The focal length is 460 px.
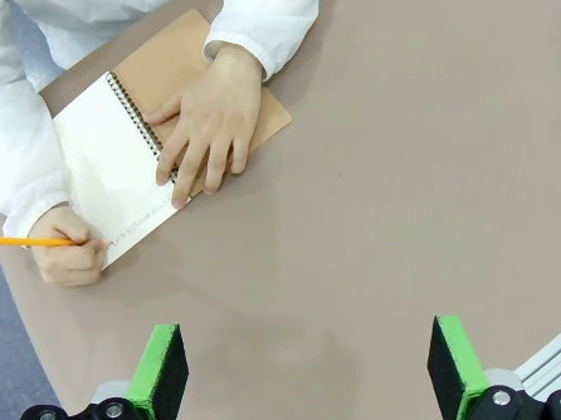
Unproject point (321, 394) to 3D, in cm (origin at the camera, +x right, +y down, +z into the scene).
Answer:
(4.1, 18.8, 43.9)

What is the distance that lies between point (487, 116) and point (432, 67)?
83 millimetres

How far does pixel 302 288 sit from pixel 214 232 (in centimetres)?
11.1

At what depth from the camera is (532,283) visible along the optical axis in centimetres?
42.2

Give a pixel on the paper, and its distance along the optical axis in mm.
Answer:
(106, 175), 510 mm

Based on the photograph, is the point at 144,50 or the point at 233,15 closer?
the point at 233,15

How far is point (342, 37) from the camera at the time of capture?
0.499 m

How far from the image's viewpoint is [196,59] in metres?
0.520

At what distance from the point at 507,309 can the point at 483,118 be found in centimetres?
20.6

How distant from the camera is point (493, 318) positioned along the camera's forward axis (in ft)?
1.390

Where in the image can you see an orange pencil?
[14, 242]

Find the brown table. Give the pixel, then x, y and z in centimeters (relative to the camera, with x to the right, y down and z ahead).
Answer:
(423,133), at (15.3, -8.0, 46.6)

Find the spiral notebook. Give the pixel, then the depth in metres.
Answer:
[169, 58], 0.527 metres

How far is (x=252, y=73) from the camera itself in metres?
0.468

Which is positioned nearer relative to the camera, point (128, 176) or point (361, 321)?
point (361, 321)

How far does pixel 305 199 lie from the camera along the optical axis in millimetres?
475

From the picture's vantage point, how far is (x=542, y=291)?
41.9 centimetres

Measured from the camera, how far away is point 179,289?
0.480 m

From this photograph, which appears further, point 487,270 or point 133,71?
point 133,71

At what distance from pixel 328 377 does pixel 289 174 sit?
0.216m

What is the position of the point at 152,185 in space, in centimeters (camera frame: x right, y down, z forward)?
(-14.3, -2.7, 49.7)
